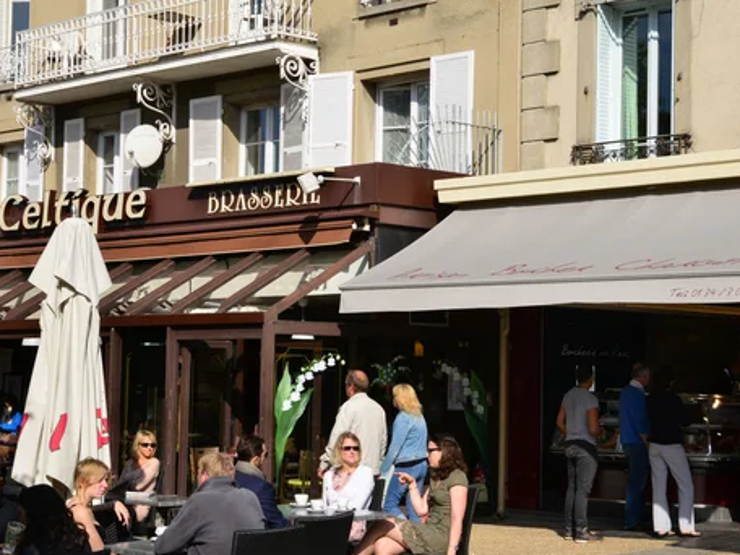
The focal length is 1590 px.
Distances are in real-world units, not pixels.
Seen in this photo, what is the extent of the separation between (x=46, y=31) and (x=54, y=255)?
897 cm

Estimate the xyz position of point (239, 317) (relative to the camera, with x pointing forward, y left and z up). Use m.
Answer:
(16.71, 1.37, -0.42)

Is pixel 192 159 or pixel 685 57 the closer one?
pixel 685 57

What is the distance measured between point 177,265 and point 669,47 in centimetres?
682

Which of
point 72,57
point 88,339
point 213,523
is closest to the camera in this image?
point 213,523

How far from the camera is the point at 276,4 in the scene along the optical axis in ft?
65.2

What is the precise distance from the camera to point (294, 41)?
65.5 feet

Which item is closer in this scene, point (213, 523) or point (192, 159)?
point (213, 523)

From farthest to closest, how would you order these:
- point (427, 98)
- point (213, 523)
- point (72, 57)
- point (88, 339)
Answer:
point (72, 57)
point (427, 98)
point (88, 339)
point (213, 523)

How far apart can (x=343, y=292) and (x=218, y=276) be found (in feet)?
8.74

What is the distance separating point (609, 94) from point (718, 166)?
2.43 metres

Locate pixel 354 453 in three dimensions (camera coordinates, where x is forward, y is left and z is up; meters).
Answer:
(12.06, 0.12, -1.33)

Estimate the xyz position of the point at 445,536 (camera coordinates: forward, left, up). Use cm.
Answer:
(1118, -53, -182)

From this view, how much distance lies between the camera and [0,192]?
82.4ft

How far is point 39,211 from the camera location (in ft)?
72.2

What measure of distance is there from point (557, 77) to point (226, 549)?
31.7ft

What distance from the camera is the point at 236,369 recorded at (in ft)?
58.1

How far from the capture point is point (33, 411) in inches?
582

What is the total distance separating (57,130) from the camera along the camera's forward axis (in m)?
24.1

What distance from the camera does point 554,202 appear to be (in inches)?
662

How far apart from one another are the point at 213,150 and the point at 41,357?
6838 mm

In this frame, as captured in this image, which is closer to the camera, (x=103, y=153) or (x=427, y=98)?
(x=427, y=98)

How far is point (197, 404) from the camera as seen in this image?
17923mm
